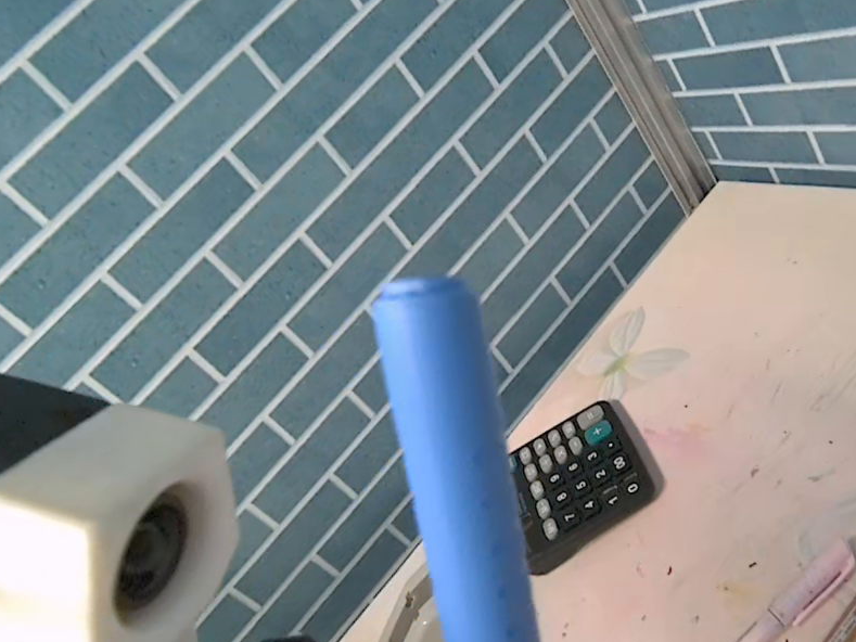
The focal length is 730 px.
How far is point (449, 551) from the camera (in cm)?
8.8
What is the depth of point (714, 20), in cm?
61.9
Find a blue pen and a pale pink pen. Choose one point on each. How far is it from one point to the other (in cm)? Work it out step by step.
Blue pen: pixel (431, 332), depth ≈ 7.8 cm
Pale pink pen: pixel (800, 599), depth ≈ 41.8 cm
Gap across the image ≈ 21.5 cm
Depth gap = 41.8 − 7.8 = 34.0 cm
Distance = √(gap across the image² + depth gap²) = √(21.5² + 34.0²) = 40.2 cm
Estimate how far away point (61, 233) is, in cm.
52.7
